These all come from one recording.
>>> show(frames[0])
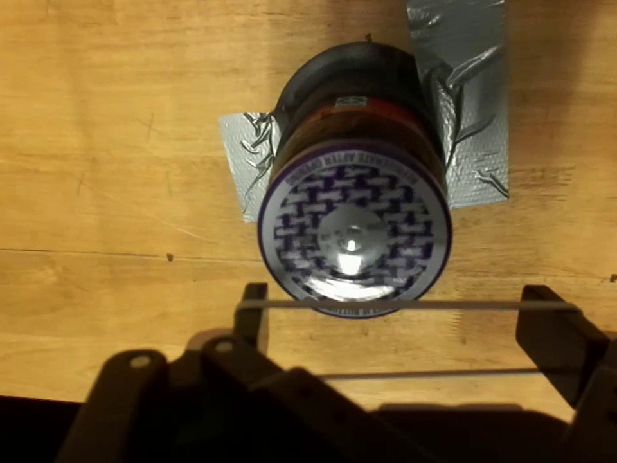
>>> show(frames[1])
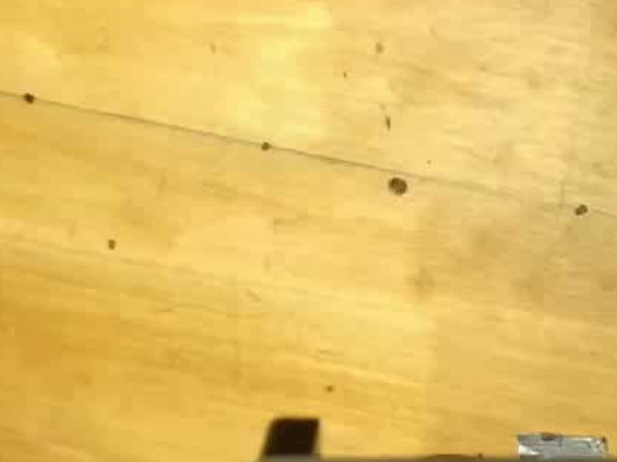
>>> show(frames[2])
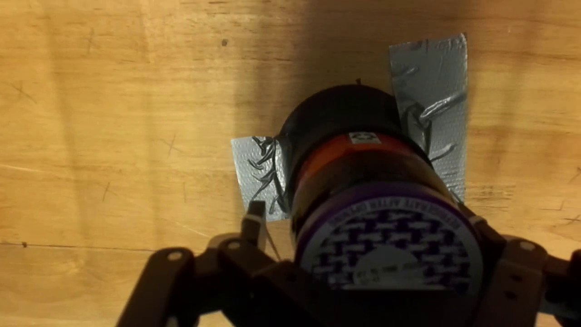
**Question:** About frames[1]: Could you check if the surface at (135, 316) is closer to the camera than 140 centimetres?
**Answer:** yep

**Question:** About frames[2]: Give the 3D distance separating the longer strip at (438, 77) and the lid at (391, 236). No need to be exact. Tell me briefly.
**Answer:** My estimate is 15 centimetres.

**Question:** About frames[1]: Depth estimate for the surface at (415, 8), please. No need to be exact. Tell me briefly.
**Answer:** Roughly 49 centimetres.

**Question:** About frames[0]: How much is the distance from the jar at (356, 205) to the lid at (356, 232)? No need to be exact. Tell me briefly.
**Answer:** About 1 centimetre apart.

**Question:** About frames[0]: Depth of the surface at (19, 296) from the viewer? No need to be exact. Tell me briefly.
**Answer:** Looks like 36 centimetres.

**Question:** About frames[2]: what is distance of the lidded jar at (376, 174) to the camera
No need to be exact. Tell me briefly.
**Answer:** Its depth is about 12 centimetres.

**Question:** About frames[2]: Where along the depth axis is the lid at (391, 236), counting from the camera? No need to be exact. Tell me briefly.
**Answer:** Somewhere near 11 centimetres.

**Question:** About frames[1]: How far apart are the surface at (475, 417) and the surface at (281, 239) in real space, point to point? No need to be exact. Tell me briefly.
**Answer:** approx 14 centimetres

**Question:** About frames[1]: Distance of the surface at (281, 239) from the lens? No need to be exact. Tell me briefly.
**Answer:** Estimated at 57 centimetres.

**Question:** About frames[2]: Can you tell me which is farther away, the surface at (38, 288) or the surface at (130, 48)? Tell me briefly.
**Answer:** The surface at (38, 288) is the farther one.

